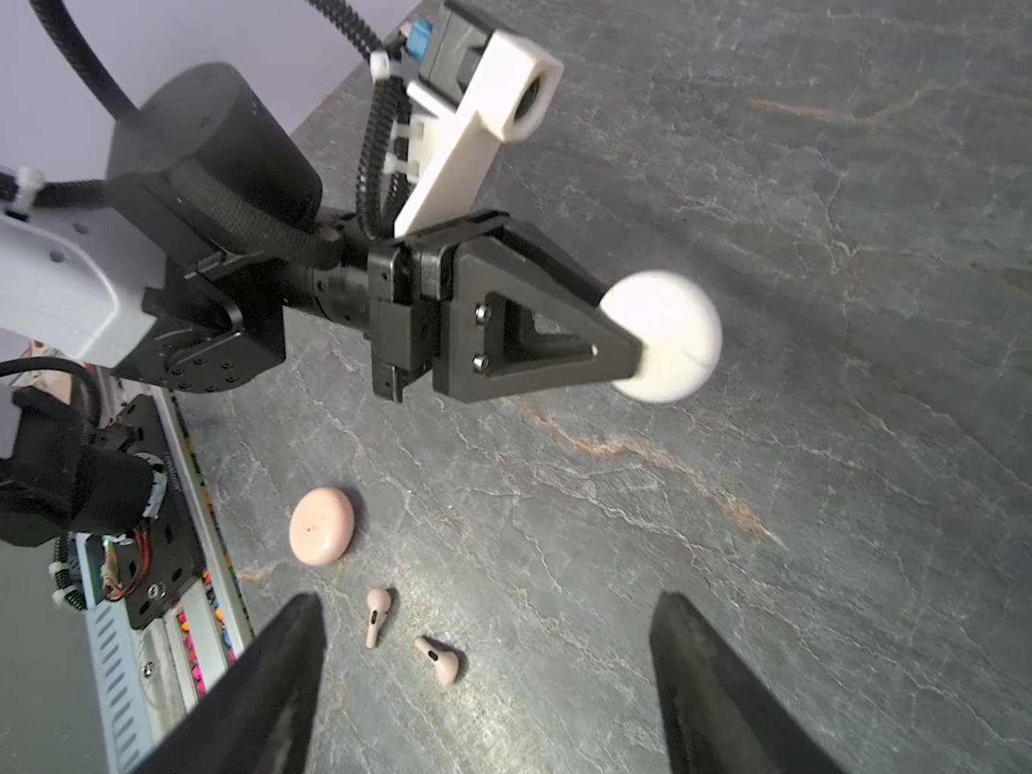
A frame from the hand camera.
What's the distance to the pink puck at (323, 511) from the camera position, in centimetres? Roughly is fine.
Roughly 36 cm.
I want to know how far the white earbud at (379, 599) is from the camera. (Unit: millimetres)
327 mm, roughly.
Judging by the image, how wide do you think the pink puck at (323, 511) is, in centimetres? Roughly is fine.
It's about 5 cm across.
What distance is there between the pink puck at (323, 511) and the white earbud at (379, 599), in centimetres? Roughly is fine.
Approximately 7 cm.
